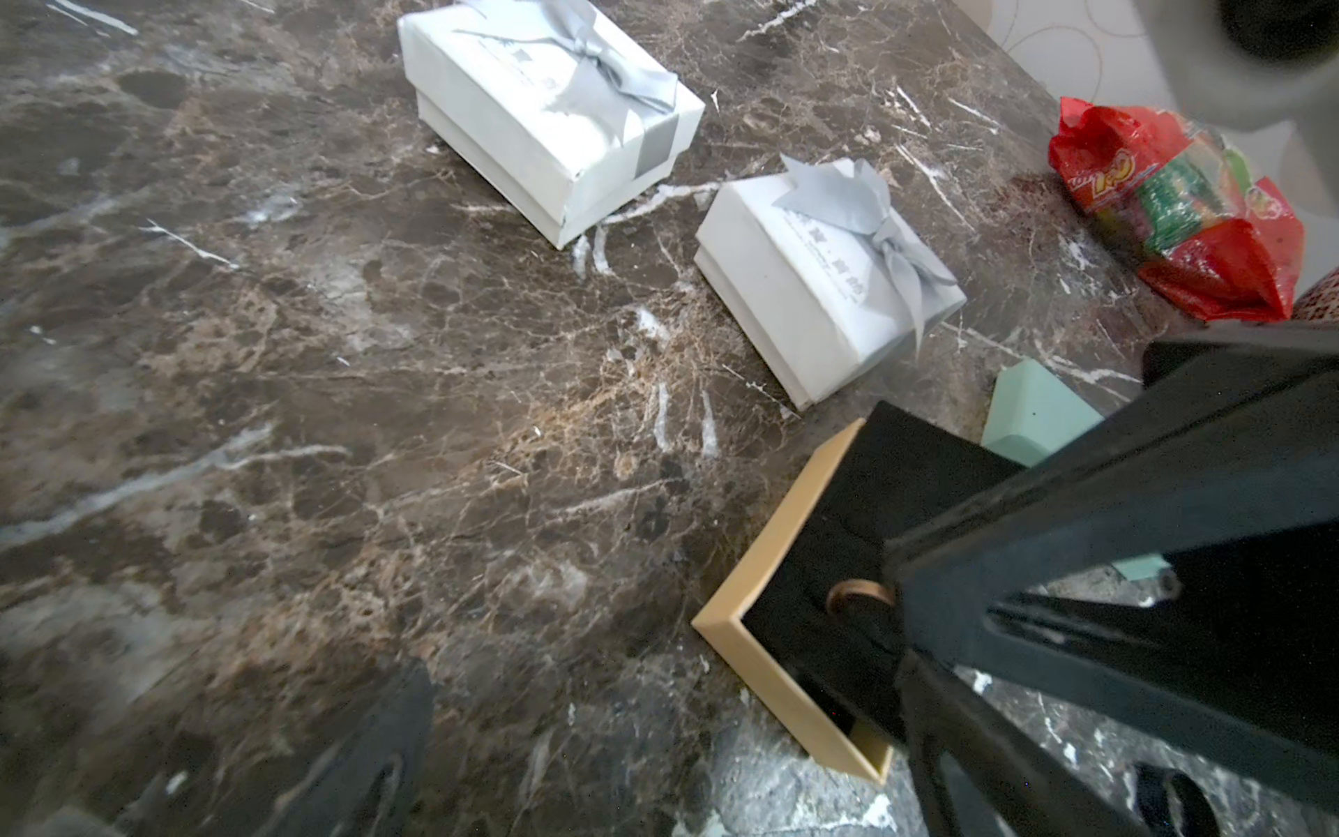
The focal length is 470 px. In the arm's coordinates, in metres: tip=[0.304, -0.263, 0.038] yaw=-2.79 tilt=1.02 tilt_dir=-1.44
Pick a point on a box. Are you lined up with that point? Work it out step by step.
Box: at (806, 291)
Going straight down, the gripper lands at: (626, 684)
Error right in the image ≈ 0.045 m
Error up in the image ≈ 0.104 m
Image right, in the arm's axes = (cos(yaw), sin(yaw)) = (cos(-2.79), sin(-2.79)) = (-0.939, -0.344)
Image up, in the arm's axes = (-sin(yaw), cos(yaw)) = (0.344, -0.939)
Move = error right × image right + error up × image up = 0.045 × (-0.939, -0.344) + 0.104 × (0.344, -0.939) = (-0.006, -0.113) m
New position = tip + move = (0.304, -0.263) + (-0.006, -0.113) = (0.298, -0.376) m
Distance to move = √((-0.006)² + (-0.113)²) = 0.113 m
Lined up (within 0.02 m)? 0.113 ≥ 0.02, so no
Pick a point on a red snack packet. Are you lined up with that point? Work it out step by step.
Red snack packet: at (1206, 224)
Going straight down, the gripper lands at: (626, 684)
Error right in the image ≈ 0.365 m
Error up in the image ≈ 0.245 m
Image right, in the arm's axes = (cos(yaw), sin(yaw)) = (cos(-2.79), sin(-2.79)) = (-0.939, -0.344)
Image up, in the arm's axes = (-sin(yaw), cos(yaw)) = (0.344, -0.939)
Move = error right × image right + error up × image up = 0.365 × (-0.939, -0.344) + 0.245 × (0.344, -0.939) = (-0.258, -0.356) m
New position = tip + move = (0.304, -0.263) + (-0.258, -0.356) = (0.046, -0.619) m
Distance to move = √((-0.258)² + (-0.356)²) = 0.440 m
Lined up (within 0.02 m)? 0.440 ≥ 0.02, so no
